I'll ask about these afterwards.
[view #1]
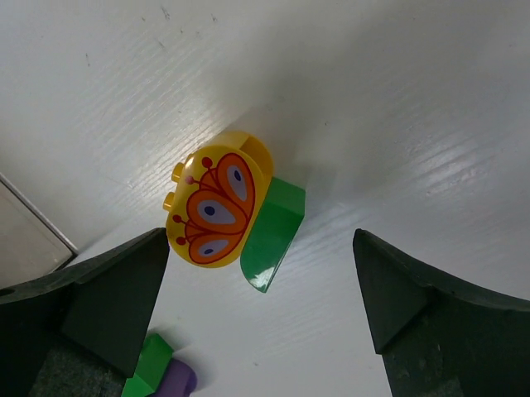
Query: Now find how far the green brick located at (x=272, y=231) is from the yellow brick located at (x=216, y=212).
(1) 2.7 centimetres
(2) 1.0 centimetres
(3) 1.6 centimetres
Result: 1
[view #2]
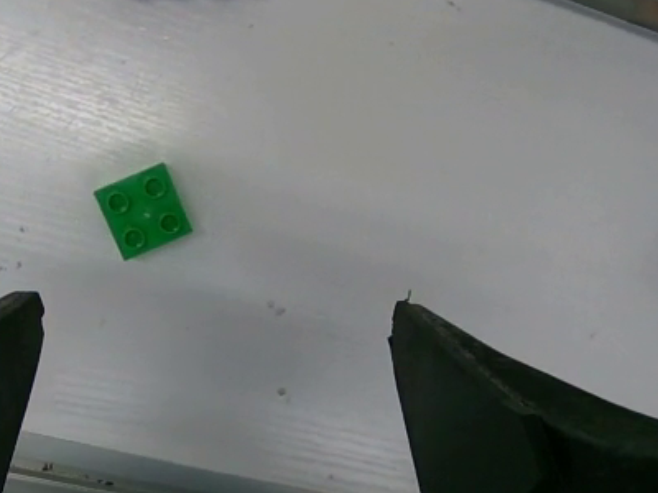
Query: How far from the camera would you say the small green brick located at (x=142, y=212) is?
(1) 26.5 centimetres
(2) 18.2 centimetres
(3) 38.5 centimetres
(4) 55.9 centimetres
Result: 1
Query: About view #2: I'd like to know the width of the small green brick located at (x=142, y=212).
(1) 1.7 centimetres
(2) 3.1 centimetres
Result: 2
